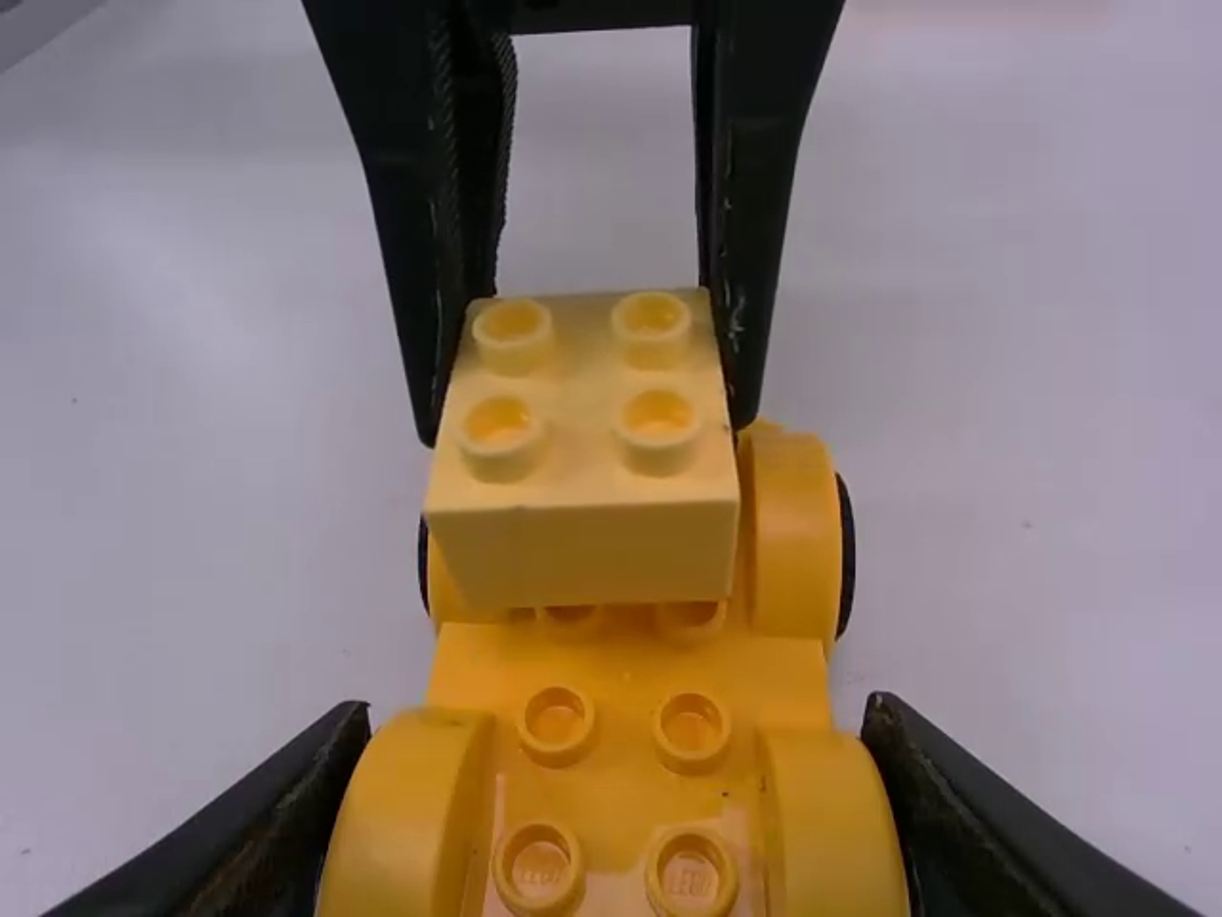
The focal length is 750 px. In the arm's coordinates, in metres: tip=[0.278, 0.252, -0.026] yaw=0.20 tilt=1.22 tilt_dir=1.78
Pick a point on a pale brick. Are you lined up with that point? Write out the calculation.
Pale brick: pixel (583, 545)
Spot straight below the gripper: (618, 742)
Offset right in the picture ≈ -0.004 m
Offset up in the picture ≈ 0.012 m
Picture right, in the arm's axes = (cos(yaw), sin(yaw)) = (cos(0.20), sin(0.20)) = (0.980, 0.199)
Picture up, in the arm's axes = (-sin(yaw), cos(yaw)) = (-0.199, 0.980)
Move = offset right × picture right + offset up × picture up = -0.004 × (0.980, 0.199) + 0.012 × (-0.199, 0.980) = (-0.006, 0.011) m
Goal = tip + move = (0.278, 0.252) + (-0.006, 0.011) = (0.272, 0.263) m
Distance to move = √((-0.006)² + 0.011²) = 0.013 m
Lined up (within 0.02 m)? 0.013 < 0.02, so yes
